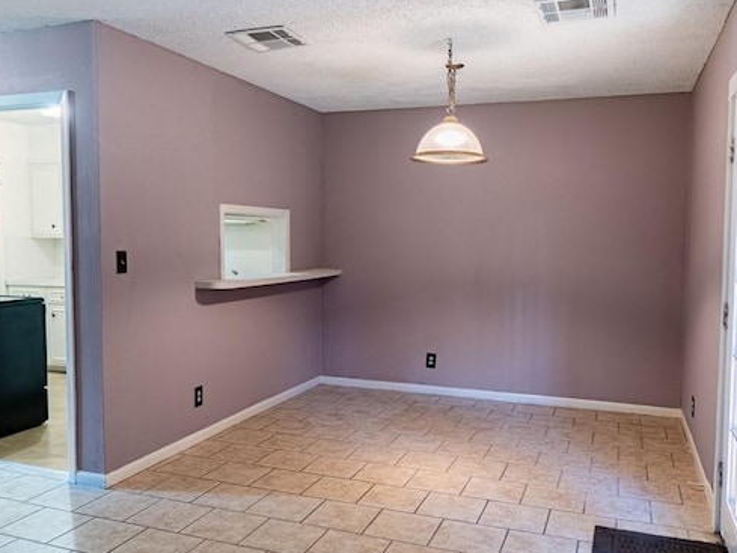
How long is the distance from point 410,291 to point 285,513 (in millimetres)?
2818

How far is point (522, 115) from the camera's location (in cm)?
524

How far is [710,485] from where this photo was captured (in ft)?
10.8

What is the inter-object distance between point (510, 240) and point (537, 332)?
0.78m

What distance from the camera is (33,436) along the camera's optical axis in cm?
442

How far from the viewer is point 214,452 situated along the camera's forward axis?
4.06 metres

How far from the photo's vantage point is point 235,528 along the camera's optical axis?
302 centimetres

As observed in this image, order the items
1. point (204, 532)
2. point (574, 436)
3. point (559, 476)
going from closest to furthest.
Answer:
point (204, 532)
point (559, 476)
point (574, 436)

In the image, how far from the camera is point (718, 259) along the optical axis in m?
3.17

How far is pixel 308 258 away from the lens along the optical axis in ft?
18.8

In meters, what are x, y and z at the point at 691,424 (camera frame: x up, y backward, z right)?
(-0.95, -4.19, 2.07)

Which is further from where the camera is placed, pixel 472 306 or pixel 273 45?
pixel 472 306

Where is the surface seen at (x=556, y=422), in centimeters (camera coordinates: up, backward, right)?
(-108, -480, 139)

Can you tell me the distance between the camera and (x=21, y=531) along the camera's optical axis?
9.76 ft

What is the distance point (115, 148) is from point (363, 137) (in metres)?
2.69

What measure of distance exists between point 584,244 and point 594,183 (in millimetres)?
487

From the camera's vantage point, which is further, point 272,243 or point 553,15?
point 272,243

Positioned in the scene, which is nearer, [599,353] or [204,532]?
[204,532]

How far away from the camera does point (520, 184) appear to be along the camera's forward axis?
5.27 metres

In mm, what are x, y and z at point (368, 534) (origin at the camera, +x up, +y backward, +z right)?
(-1181, -2974, 0)

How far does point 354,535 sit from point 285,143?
3.30 metres

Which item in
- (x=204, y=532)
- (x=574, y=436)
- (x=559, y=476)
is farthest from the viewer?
(x=574, y=436)

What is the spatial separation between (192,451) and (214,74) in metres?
2.46
